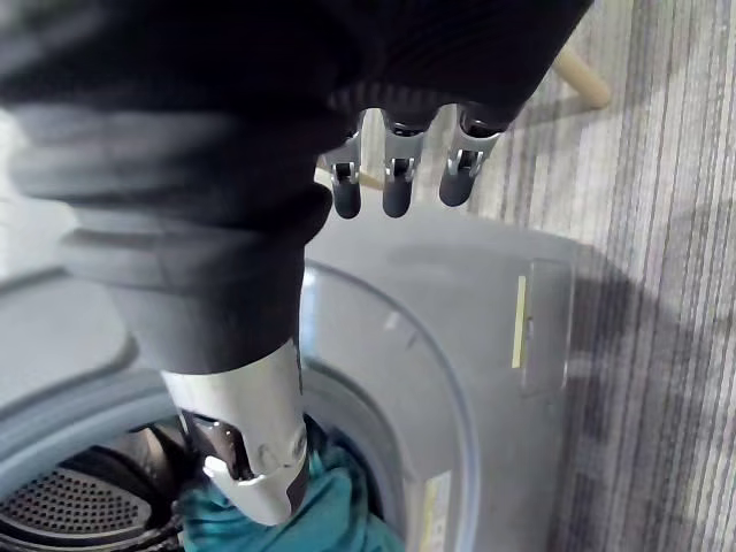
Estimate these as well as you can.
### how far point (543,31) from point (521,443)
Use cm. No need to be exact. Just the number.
42

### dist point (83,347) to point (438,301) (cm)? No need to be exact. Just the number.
23

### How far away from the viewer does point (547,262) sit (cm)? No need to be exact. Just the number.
40

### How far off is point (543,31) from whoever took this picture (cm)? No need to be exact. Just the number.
6

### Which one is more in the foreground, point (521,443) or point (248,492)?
point (248,492)

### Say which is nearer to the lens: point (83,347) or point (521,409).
point (83,347)

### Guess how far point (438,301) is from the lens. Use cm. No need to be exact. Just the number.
29

